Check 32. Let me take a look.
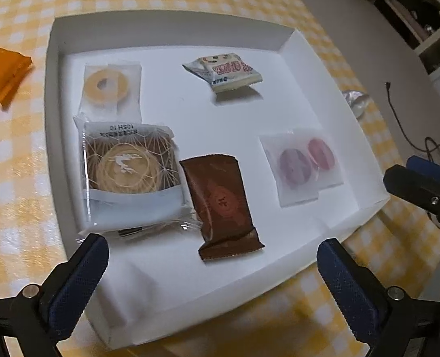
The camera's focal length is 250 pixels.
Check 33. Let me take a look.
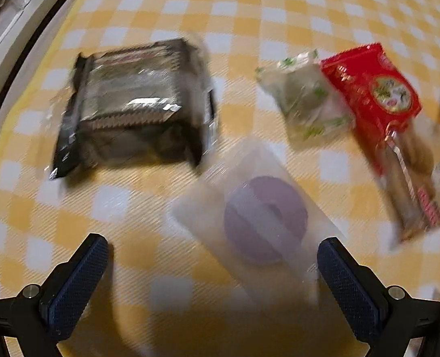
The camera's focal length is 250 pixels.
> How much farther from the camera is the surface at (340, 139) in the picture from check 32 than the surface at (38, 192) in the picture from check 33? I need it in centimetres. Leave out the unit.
18.0
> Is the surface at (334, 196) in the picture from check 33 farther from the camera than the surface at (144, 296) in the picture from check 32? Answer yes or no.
no
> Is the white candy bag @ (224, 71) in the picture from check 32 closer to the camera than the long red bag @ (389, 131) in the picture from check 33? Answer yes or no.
no
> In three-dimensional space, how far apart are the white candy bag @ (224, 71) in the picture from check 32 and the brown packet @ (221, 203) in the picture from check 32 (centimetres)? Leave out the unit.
12.6
